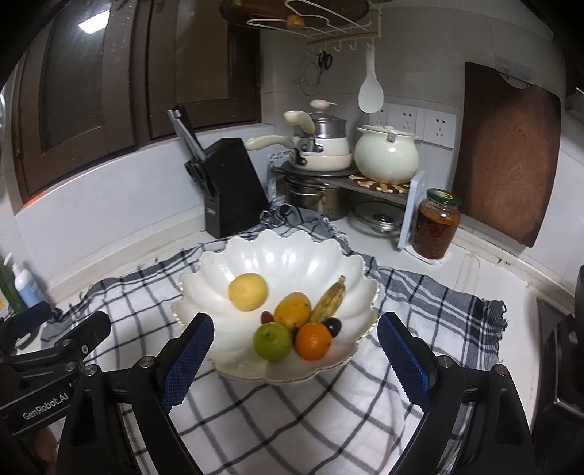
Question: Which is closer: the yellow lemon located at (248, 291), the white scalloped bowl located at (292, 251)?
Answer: The yellow lemon.

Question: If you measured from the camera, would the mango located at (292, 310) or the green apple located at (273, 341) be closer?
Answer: The green apple.

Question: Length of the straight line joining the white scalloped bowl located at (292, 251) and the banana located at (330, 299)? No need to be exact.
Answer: 13 cm.

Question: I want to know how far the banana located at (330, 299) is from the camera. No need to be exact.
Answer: 32 cm.

